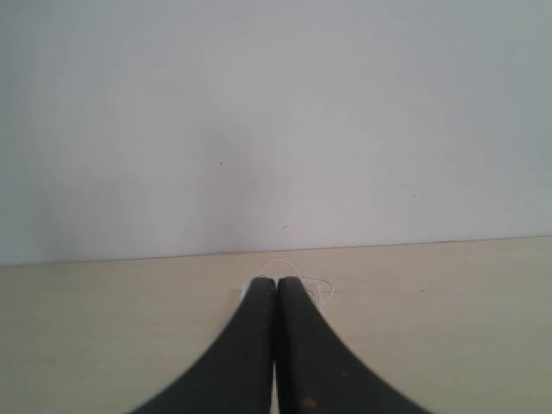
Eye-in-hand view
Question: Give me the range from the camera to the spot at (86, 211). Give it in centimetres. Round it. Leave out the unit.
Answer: 78

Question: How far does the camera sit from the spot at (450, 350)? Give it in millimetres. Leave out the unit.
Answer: 448

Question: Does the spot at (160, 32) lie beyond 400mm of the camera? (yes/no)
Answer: Yes

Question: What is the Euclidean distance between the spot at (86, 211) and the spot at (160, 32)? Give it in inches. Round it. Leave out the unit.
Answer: 14

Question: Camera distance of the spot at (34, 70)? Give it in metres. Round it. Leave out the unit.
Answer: 0.70

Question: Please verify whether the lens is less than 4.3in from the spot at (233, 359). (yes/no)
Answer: Yes

